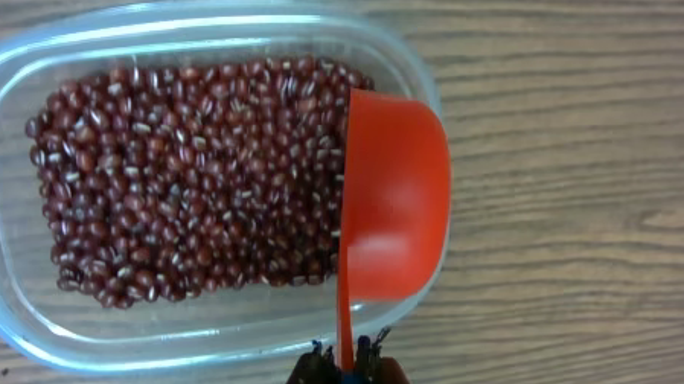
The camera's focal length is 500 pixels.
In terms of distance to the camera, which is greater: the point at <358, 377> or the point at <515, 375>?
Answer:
The point at <515, 375>.
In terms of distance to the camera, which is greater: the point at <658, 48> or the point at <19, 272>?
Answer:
The point at <658, 48>.
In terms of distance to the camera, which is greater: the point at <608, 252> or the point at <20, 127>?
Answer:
The point at <608, 252>.
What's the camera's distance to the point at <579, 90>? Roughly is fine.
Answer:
25 cm.
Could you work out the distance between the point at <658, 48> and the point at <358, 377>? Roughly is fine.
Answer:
26 cm.
